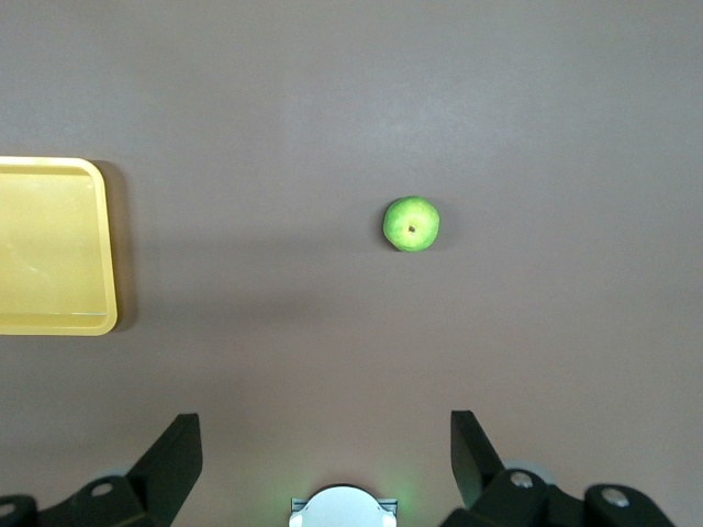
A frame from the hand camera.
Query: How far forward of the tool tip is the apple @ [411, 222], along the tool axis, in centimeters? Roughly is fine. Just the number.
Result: 42
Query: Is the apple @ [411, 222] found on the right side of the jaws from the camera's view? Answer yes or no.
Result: yes
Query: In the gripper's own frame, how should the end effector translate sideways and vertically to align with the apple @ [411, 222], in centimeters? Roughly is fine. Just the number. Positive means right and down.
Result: 9, -7
